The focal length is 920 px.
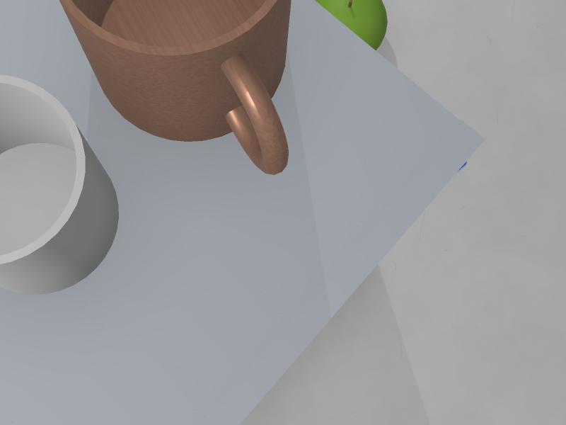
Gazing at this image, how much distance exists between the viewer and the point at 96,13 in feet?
1.307

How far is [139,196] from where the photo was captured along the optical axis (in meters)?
0.400

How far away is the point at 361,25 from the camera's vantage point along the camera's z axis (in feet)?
2.440

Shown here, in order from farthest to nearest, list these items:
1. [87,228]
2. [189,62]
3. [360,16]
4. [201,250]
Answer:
[360,16]
[201,250]
[87,228]
[189,62]

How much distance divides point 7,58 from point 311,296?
17.2cm

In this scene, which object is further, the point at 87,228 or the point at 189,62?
the point at 87,228

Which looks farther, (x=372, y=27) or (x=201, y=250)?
(x=372, y=27)

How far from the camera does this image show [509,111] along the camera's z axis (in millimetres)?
796

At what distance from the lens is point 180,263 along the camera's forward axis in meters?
0.395

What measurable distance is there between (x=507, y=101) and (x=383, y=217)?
1.428ft

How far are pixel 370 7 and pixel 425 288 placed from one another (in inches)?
9.22

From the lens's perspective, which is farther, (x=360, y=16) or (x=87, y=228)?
(x=360, y=16)

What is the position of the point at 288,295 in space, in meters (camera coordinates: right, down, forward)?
(0.002, 0.035, 0.394)

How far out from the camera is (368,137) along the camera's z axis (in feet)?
1.342

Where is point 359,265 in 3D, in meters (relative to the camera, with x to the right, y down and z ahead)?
(0.033, 0.023, 0.397)

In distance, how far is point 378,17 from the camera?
0.751 meters

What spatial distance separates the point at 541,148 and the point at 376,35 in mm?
175

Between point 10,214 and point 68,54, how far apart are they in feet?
0.251

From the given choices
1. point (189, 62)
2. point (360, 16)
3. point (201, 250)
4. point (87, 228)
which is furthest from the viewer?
point (360, 16)

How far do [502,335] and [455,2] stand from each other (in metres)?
0.293

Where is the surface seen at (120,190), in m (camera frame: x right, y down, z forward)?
(-0.071, -0.010, 0.401)

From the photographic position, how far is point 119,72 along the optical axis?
335 millimetres

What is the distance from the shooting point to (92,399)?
1.255 feet
